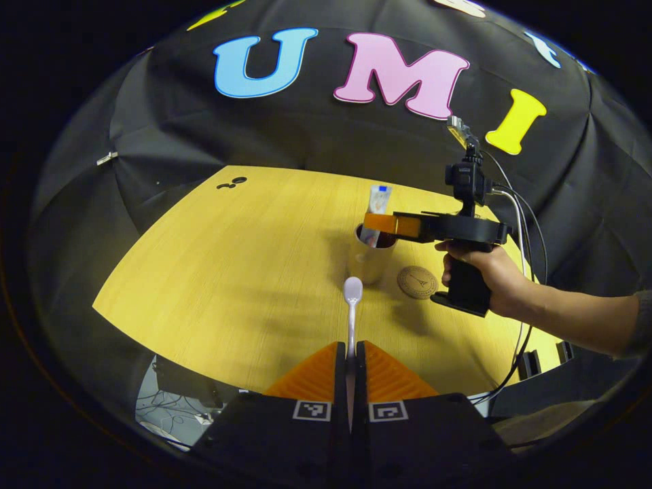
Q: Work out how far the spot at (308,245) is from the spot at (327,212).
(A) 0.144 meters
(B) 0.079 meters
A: A
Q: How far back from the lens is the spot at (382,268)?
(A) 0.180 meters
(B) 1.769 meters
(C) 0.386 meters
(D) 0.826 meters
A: C
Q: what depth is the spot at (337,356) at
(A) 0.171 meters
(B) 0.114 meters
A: B
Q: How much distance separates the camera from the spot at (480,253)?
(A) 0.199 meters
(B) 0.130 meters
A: A
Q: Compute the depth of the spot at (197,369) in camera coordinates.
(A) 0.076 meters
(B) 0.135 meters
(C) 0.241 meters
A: C
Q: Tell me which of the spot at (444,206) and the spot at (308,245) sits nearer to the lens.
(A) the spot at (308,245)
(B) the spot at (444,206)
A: A
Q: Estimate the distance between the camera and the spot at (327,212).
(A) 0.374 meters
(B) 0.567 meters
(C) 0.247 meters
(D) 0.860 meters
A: B
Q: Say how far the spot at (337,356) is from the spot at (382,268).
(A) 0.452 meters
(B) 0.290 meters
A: B
